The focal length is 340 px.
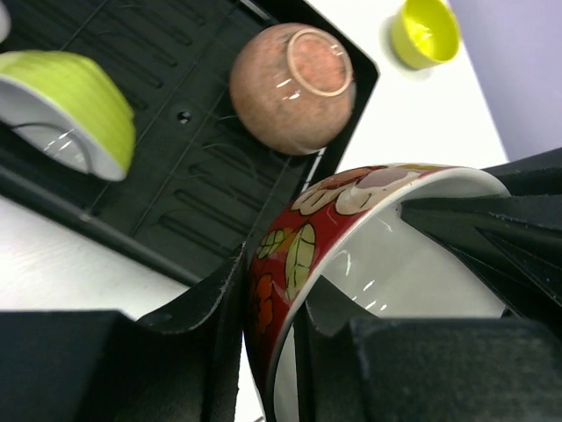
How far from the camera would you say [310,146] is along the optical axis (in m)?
0.336

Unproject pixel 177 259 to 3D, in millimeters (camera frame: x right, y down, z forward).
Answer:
(-102, 43, 320)

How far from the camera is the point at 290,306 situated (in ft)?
0.294

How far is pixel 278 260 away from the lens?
0.338 ft

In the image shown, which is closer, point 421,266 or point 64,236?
point 421,266

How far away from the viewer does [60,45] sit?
0.305 meters

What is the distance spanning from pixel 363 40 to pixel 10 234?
19.34 inches

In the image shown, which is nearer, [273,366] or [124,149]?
[273,366]

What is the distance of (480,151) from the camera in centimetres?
57.7

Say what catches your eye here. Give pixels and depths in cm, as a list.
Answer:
- tan-brown bowl (292, 86): 29.4 cm
- lime-green bowl (72, 110): 20.2 cm

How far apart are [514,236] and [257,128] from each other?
24.9 cm

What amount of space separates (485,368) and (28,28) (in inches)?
15.75

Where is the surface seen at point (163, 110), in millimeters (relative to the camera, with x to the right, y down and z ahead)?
(-122, -103, 338)

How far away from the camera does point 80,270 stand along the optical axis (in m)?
0.310

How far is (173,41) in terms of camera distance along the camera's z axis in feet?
1.151

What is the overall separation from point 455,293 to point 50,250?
0.324m

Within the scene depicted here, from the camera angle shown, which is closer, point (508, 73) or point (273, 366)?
point (273, 366)

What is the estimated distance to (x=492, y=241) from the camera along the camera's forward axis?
122 millimetres
